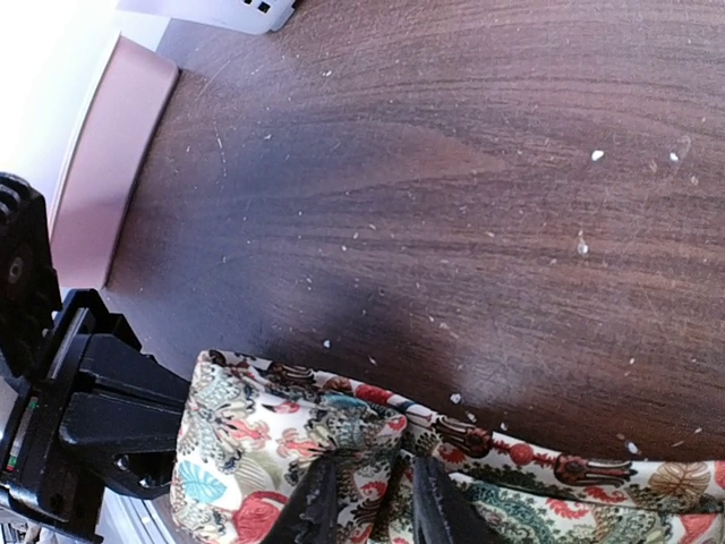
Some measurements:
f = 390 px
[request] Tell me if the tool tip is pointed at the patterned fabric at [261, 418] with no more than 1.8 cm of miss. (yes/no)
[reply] no
